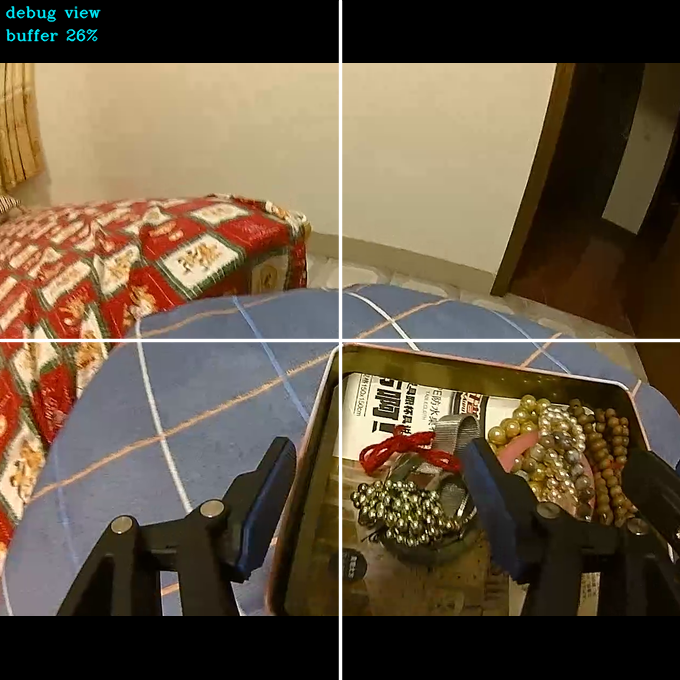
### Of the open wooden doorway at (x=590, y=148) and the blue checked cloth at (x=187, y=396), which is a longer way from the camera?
My answer is the open wooden doorway.

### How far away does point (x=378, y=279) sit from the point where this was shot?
It's about 137.1cm away.

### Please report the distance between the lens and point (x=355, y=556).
14.0cm, roughly.

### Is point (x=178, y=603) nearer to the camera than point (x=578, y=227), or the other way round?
Going with point (x=178, y=603).

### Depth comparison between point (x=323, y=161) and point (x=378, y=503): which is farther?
Point (x=323, y=161) is more distant.

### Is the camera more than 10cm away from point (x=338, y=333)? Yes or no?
Yes.

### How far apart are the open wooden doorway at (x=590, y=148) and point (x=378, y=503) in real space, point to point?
It's about 296.9cm.

